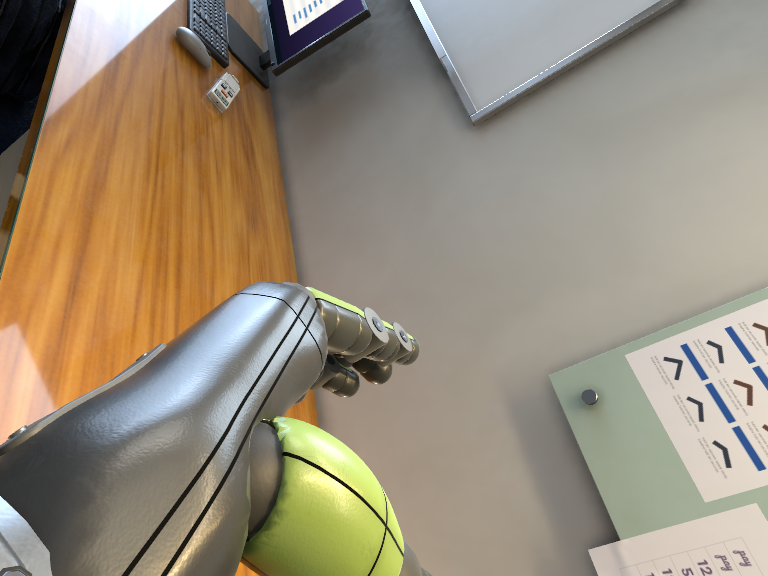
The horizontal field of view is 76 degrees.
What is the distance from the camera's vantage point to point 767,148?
77.4cm

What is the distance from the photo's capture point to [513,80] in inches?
42.86

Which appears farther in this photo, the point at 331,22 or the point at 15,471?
the point at 331,22

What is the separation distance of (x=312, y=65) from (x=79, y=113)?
0.914 metres

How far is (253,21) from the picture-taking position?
5.957 ft

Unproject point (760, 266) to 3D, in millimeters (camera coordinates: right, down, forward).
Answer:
(550, -31, 714)

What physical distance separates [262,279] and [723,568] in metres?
0.893

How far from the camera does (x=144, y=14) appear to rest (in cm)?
113.5

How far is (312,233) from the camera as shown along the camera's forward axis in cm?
124.0

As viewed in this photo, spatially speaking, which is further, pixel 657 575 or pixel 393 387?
pixel 393 387

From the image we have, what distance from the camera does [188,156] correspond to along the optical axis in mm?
1025

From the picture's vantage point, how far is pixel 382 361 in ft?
0.670

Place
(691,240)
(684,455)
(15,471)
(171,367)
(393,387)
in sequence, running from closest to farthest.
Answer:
(15,471) → (171,367) → (684,455) → (691,240) → (393,387)

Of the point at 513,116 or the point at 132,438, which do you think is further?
the point at 513,116

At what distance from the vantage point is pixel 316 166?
1.342m

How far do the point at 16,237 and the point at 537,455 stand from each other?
0.784 metres

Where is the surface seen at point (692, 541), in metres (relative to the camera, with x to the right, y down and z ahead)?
(0.383, 0.314, 0.606)

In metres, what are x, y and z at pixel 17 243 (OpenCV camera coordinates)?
(-0.454, -0.055, 0.605)

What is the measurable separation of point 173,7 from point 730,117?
1.307 m

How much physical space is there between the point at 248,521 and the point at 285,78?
5.651 feet

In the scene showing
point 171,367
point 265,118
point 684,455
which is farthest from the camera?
point 265,118

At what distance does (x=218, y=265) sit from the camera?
944 mm
